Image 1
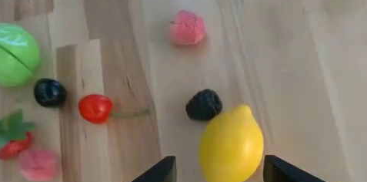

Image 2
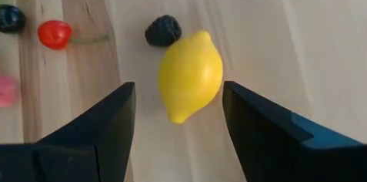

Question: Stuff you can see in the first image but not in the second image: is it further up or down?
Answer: up

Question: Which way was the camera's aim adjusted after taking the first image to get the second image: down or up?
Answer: down

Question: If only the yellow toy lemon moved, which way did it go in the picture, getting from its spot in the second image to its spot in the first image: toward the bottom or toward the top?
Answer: toward the bottom

